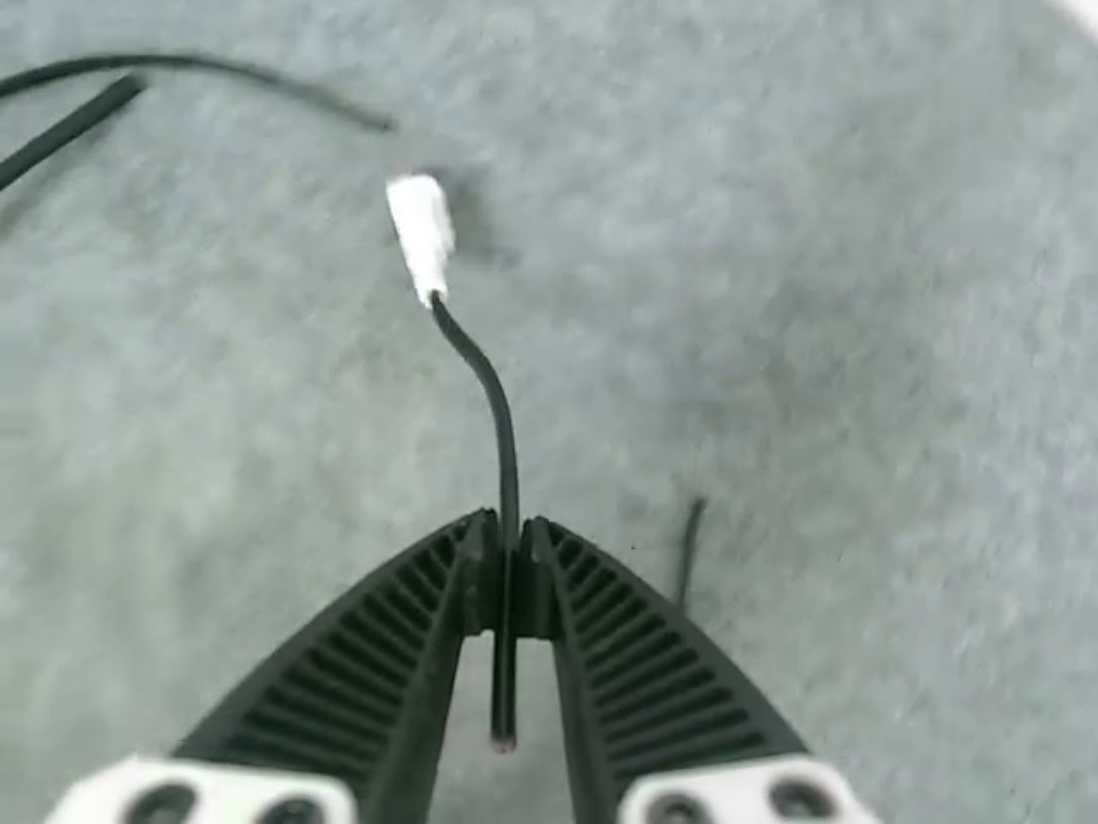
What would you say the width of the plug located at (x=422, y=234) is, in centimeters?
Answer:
1.8 centimeters
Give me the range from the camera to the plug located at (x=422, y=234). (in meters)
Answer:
0.224 meters
